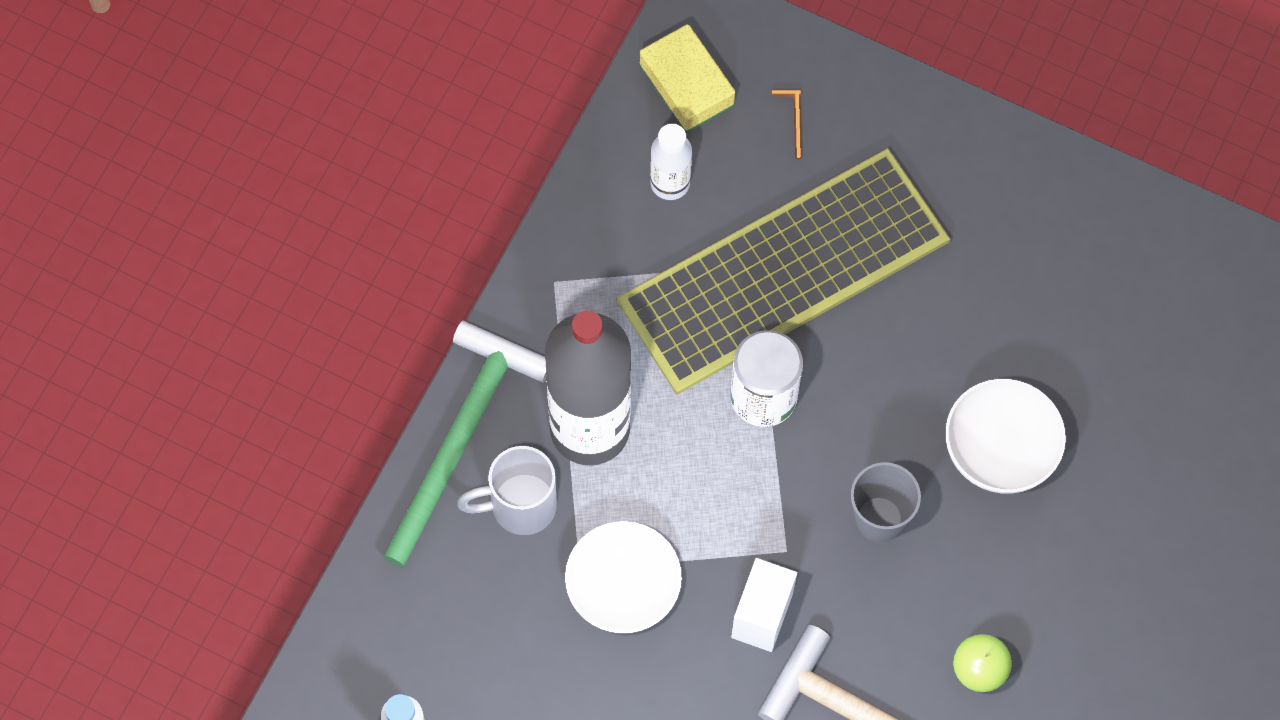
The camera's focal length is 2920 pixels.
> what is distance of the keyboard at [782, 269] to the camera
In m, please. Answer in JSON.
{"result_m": 3.2}
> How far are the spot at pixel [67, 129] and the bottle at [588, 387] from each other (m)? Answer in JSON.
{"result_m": 1.5}
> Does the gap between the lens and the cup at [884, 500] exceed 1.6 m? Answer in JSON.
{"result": true}
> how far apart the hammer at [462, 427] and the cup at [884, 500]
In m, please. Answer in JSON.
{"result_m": 0.5}
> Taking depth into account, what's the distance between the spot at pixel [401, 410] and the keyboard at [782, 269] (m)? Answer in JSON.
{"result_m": 1.0}
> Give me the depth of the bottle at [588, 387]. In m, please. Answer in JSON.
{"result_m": 3.0}
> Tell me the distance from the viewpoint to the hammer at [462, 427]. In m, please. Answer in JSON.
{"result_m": 3.2}
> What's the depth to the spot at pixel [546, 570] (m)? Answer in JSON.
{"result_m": 3.1}
